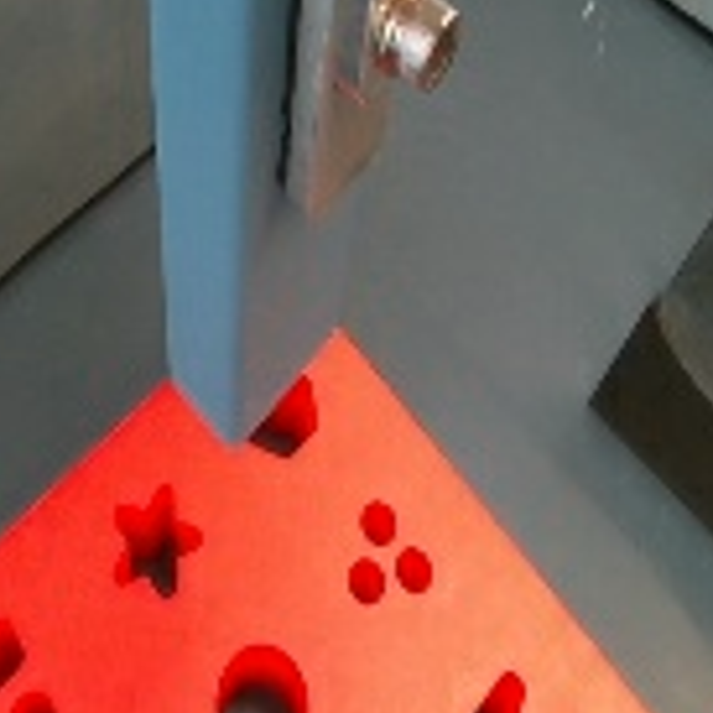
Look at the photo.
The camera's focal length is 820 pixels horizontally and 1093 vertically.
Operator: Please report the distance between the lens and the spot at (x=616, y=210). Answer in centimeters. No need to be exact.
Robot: 50 cm
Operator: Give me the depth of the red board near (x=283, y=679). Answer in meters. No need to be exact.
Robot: 0.34 m
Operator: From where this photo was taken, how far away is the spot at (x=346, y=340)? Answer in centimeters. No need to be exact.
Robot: 38 cm
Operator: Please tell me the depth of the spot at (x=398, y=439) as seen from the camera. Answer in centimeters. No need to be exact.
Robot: 37 cm
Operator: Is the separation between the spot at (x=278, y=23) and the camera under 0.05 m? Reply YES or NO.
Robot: NO
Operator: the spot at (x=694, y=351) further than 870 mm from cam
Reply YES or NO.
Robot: NO
